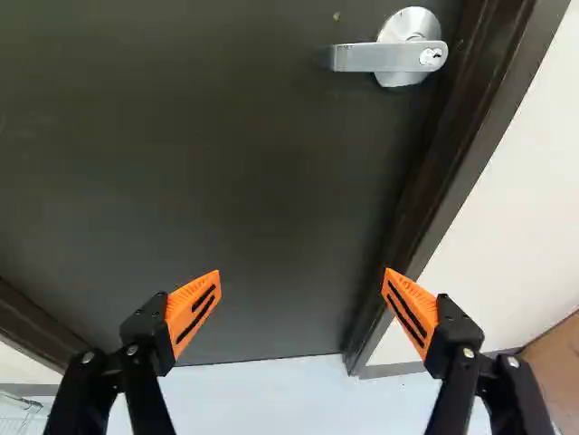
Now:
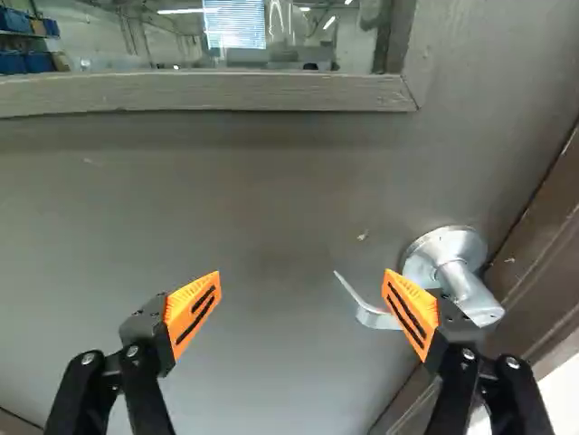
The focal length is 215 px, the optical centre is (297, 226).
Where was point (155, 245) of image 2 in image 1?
[158, 22]
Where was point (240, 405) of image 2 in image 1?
[239, 267]
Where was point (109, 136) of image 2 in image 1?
out of view
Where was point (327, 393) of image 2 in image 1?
[316, 250]
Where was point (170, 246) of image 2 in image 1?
[171, 24]
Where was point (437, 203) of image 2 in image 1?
out of view
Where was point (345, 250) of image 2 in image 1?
[323, 32]
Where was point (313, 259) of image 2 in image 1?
[296, 44]
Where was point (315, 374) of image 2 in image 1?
[304, 220]
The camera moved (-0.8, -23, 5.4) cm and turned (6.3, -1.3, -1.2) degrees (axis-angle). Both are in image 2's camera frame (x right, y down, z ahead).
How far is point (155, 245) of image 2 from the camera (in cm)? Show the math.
Match in image 1: (158, 22)
Lens distortion: too large to triangulate
Depth by eye ~ 21.4 cm
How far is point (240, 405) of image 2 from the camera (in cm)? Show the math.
Match in image 1: (239, 267)
Lens distortion: small
With the camera's turn undone = (239, 267) rotated by (-6.3, 1.3, 1.2) degrees = (242, 291)
Parallax in y = 291 - 405 = -114 px
Pixels from centre = 291 - 226 = 65 px
Depth = (focal length * move down - pixels from centre * move ahead) / parallax = (215 * (-23) - 65 * 5.4) / (-114) = (-4945 - 351) / (-114) = -5296 / (-114) = 46.5 cm
